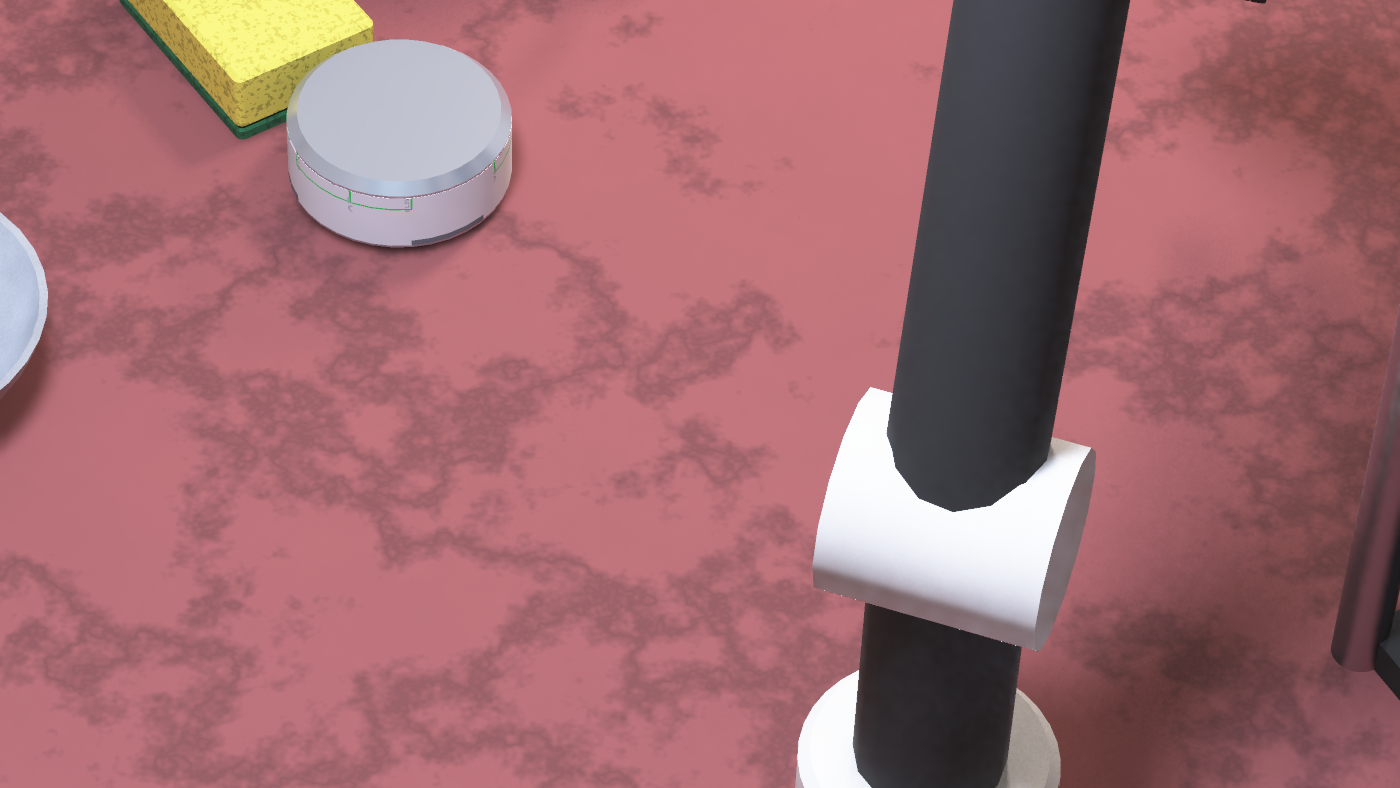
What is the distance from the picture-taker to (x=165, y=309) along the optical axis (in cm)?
178.7

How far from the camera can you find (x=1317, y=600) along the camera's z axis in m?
1.71

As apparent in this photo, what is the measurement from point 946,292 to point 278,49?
0.46 meters

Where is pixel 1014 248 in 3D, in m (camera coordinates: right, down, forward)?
(0.094, -0.043, 1.435)

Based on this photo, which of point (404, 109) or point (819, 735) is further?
point (404, 109)

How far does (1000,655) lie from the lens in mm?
1546

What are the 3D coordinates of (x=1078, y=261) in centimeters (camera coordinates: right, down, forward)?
(11.4, -4.0, 145.4)

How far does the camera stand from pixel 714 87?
6.160ft

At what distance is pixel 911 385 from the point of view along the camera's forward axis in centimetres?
147.9

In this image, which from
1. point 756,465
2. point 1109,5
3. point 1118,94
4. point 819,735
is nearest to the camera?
point 1109,5

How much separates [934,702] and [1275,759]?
0.17 metres

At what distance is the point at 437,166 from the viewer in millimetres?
1793

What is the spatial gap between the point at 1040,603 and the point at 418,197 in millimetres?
388

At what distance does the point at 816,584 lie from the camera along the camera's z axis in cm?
152.2

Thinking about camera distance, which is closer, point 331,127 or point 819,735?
point 819,735

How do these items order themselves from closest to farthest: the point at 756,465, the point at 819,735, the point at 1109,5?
the point at 1109,5 → the point at 819,735 → the point at 756,465

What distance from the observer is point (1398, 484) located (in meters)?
1.61

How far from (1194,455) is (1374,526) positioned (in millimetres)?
133

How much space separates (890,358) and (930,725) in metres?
0.25

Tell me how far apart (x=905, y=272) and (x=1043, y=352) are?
352 millimetres

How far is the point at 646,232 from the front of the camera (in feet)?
5.98

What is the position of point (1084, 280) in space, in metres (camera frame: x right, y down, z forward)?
(0.145, -0.043, 1.813)

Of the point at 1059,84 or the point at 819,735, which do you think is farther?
the point at 819,735
